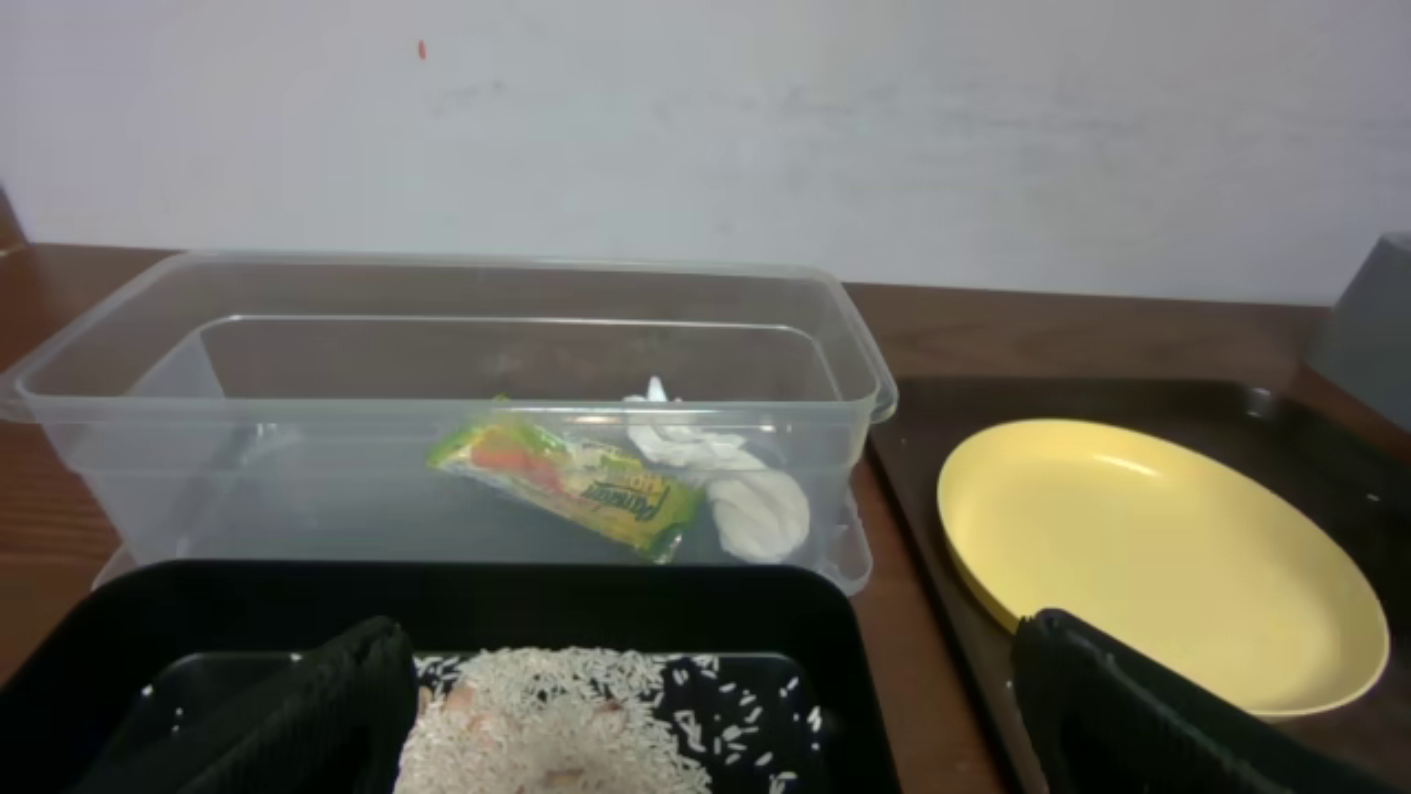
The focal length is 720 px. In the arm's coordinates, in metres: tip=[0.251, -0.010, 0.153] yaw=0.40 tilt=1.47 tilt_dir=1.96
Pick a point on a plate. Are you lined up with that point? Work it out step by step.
Plate: at (1110, 528)
Going straight down, the gripper lands: below the image
Offset right in the image ≈ 0.214 m
Offset up in the image ≈ 0.206 m
Image right, in the arm's axes = (cos(yaw), sin(yaw)) = (cos(0.40), sin(0.40)) = (0.921, 0.389)
Image up, in the arm's axes = (-sin(yaw), cos(yaw)) = (-0.389, 0.921)
Move = offset right × image right + offset up × image up = 0.214 × (0.921, 0.389) + 0.206 × (-0.389, 0.921) = (0.117, 0.273) m
Goal = tip + move = (0.251, -0.010) + (0.117, 0.273) = (0.368, 0.263) m
Distance to move = √(0.117² + 0.273²) = 0.297 m
Lined up (within 0.02 m)? 0.297 ≥ 0.02, so no
